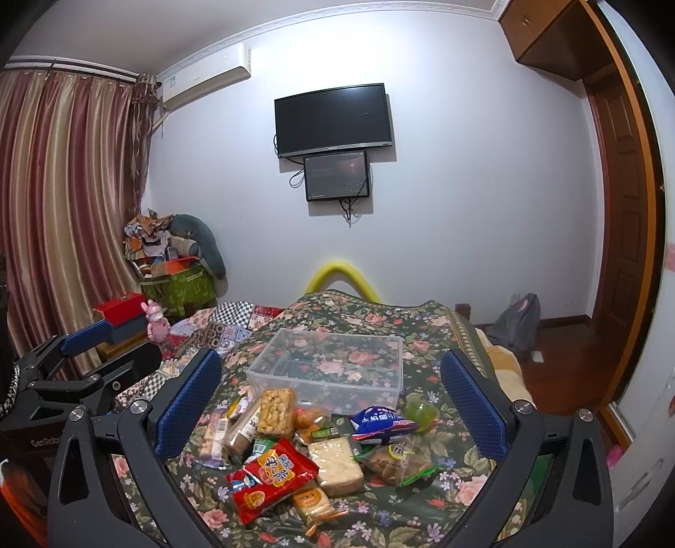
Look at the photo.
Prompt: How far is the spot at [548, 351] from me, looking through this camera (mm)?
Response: Roughly 1238mm.

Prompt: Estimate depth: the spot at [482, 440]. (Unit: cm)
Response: Roughly 7.0cm.

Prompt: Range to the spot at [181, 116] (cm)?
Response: Roughly 163.1cm.

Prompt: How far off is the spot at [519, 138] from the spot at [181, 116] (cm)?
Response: Roughly 260.2cm.

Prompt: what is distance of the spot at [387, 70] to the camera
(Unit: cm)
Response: Roughly 126.2cm.

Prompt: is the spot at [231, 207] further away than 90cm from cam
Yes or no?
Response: Yes.

